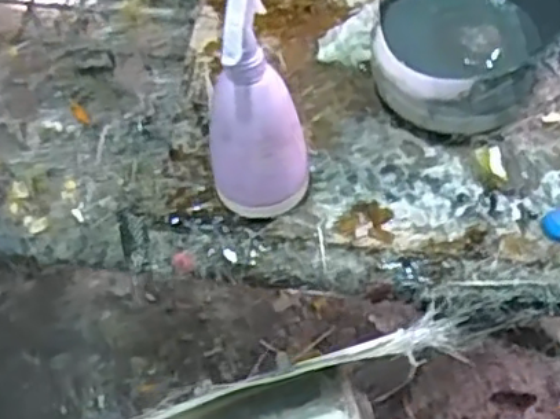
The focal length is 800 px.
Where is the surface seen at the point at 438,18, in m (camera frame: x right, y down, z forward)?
(0.152, -0.183, 0.785)

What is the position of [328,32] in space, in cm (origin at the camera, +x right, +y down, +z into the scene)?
(5.0, -18.2, 84.2)

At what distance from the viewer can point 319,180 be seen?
29.52 inches

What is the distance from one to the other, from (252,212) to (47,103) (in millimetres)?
259

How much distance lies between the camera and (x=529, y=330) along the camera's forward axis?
71.4 centimetres

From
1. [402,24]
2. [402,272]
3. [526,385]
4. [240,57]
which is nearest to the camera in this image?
[240,57]

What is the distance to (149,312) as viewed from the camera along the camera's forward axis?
145.7 cm

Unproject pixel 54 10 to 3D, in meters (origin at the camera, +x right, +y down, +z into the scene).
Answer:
(-0.242, -0.213, 0.889)

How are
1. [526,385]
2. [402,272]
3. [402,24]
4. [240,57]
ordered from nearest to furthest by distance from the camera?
[240,57]
[402,272]
[402,24]
[526,385]

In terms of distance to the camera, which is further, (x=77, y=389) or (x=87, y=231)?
(x=77, y=389)

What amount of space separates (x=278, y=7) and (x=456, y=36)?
198mm

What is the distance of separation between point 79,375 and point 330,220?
85.6cm

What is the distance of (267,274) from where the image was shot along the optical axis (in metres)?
0.721

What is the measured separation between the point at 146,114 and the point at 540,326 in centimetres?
43.1

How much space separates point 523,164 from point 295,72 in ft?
0.803

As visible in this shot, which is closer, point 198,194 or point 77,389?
point 198,194

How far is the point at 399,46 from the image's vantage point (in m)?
0.769

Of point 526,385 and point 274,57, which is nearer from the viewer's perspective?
point 274,57

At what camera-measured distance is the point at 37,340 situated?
1.451m

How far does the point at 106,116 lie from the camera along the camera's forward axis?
819 mm

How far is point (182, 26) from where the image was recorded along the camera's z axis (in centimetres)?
87.2

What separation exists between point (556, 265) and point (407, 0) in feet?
0.971

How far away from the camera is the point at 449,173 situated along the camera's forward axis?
2.446ft
